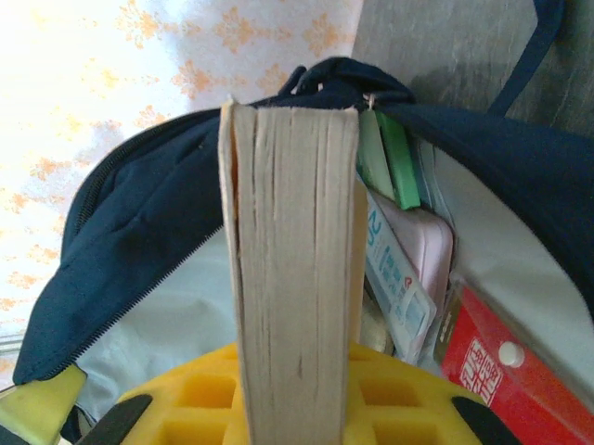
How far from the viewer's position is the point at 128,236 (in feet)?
0.585

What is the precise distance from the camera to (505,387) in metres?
0.207

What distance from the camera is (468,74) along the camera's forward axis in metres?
0.291

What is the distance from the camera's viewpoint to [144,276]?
181 millimetres

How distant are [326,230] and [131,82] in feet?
1.829

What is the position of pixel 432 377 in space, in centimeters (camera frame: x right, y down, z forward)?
(2.5, 3.1, 7.0)

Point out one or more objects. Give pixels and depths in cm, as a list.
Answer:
- red box [501,371]: 21.1 cm
- pink case [422,250]: 28.2 cm

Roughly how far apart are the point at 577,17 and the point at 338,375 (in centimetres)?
25.8

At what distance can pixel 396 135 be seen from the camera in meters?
0.314

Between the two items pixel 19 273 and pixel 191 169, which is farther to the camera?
pixel 19 273

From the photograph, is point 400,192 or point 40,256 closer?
point 400,192

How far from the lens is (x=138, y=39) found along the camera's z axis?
471 mm

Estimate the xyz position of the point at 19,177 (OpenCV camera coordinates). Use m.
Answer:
(-0.450, -0.067, 0.575)

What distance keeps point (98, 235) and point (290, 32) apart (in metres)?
0.432

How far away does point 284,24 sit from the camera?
1.625ft

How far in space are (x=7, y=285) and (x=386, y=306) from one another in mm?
800

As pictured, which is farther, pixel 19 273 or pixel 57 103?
pixel 19 273

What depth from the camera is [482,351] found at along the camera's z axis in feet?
0.759
